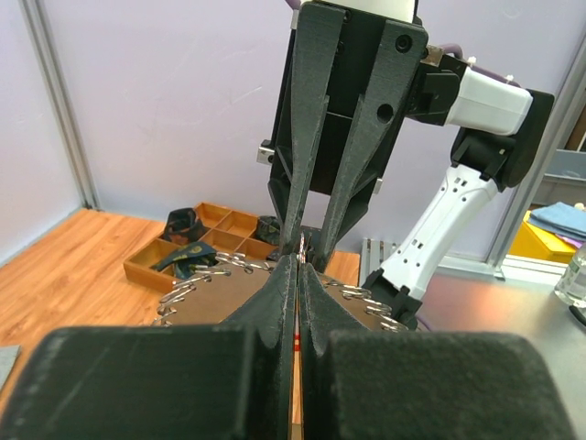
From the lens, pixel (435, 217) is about 512 millimeters away.
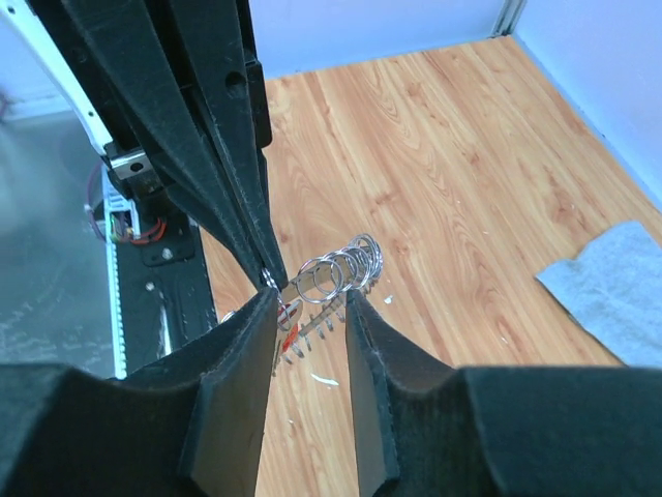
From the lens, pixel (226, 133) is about 148 millimeters away.
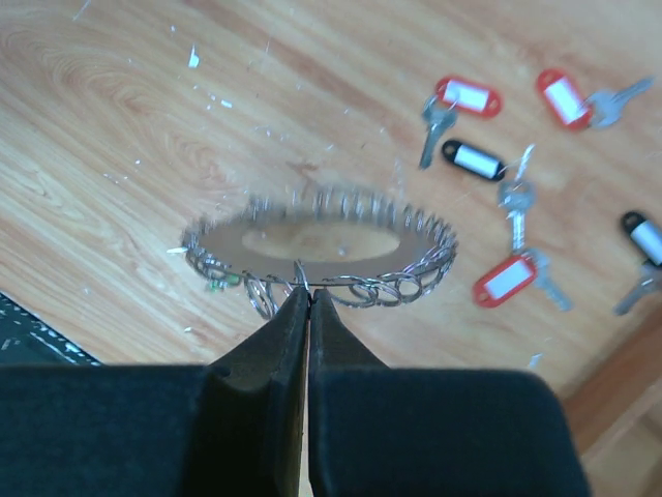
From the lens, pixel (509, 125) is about 288 millimeters away.
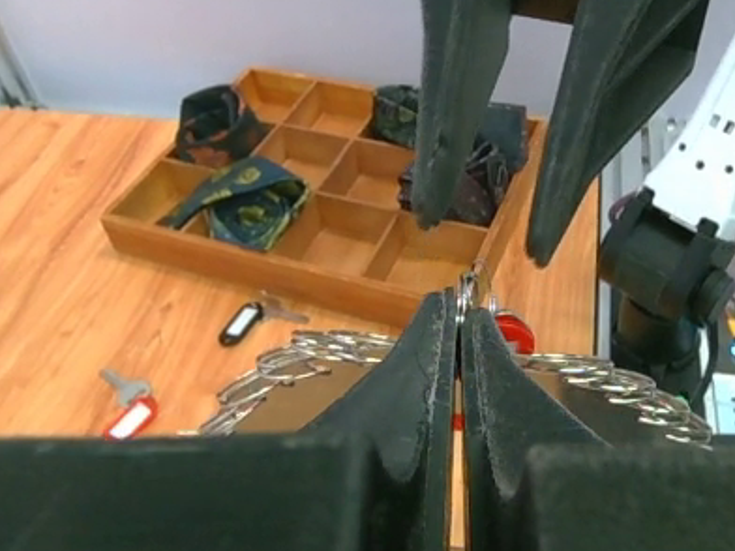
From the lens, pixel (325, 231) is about 702 millimeters away.
